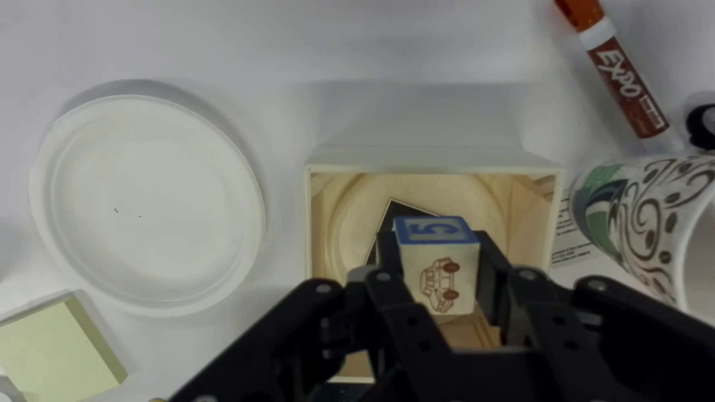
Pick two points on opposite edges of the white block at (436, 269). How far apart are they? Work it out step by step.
Physical size: about 4.0 cm
Opposite edges: (436, 217), (437, 315)
Size in pixels = sqrt((437 - 436)^2 + (315 - 217)^2) = 98 px
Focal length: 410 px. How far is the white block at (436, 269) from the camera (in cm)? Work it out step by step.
Distance = focal length * physical size / size in pixels = 410 * 4.0 / 98 = 16.7 cm
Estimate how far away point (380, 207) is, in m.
0.27
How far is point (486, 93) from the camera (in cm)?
25.2
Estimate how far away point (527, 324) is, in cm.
10.0
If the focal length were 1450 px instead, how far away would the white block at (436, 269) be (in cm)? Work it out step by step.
Distance = focal length * physical size / size in pixels = 1450 * 4.0 / 98 = 59.2 cm
